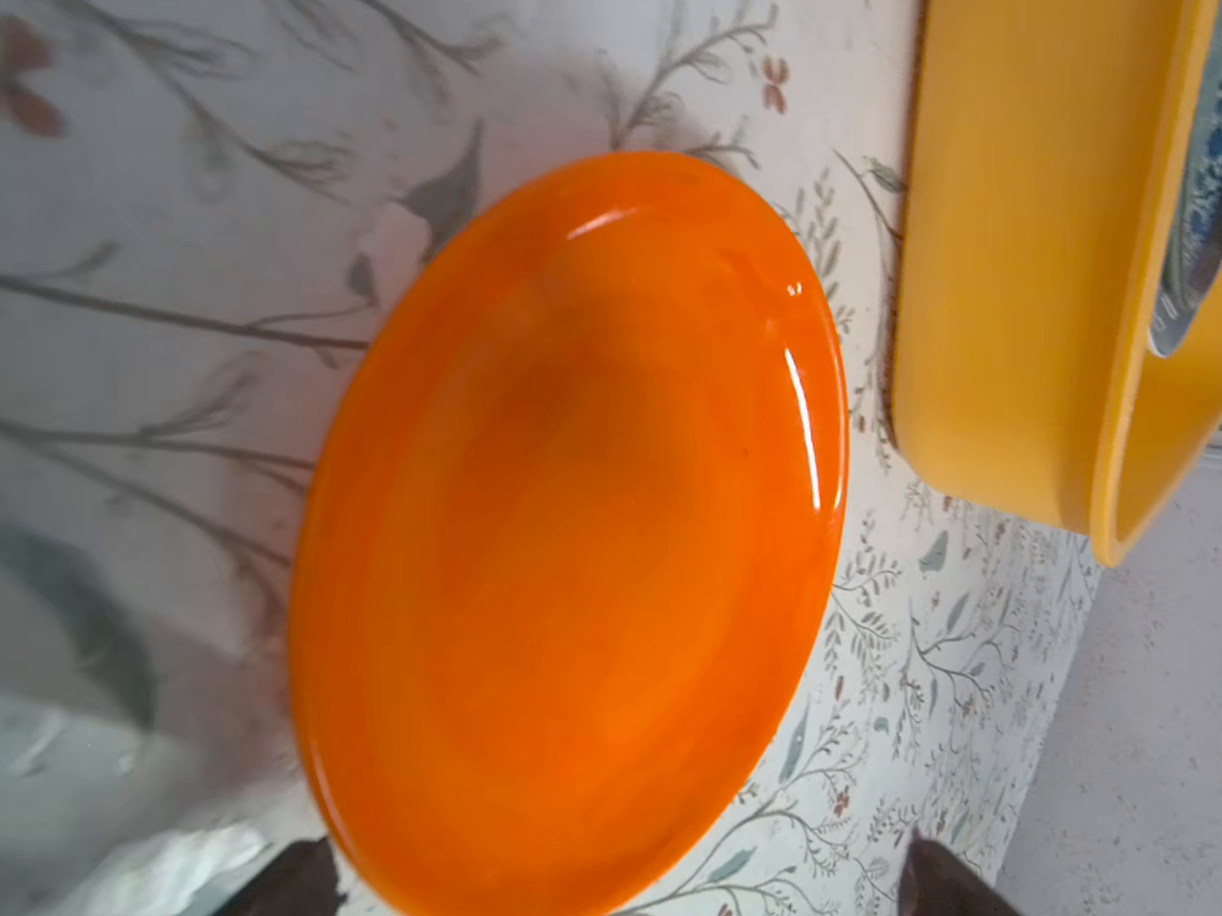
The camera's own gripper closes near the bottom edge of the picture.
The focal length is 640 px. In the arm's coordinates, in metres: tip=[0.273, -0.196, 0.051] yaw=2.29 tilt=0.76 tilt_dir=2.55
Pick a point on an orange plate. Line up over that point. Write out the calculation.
Orange plate: at (569, 544)
Going straight down, the gripper lands at: (466, 749)
Error right in the image ≈ 0.026 m
Error up in the image ≈ 0.032 m
Image right, in the arm's axes = (cos(yaw), sin(yaw)) = (cos(2.29), sin(2.29)) = (-0.659, 0.752)
Image up, in the arm's axes = (-sin(yaw), cos(yaw)) = (-0.752, -0.659)
Move = error right × image right + error up × image up = 0.026 × (-0.659, 0.752) + 0.032 × (-0.752, -0.659) = (-0.041, -0.002) m
Goal = tip + move = (0.273, -0.196) + (-0.041, -0.002) = (0.232, -0.198) m
Distance to move = √((-0.041)² + (-0.002)²) = 0.041 m
Lined up before the move (within 0.02 m)? 0.041 ≥ 0.02, so no
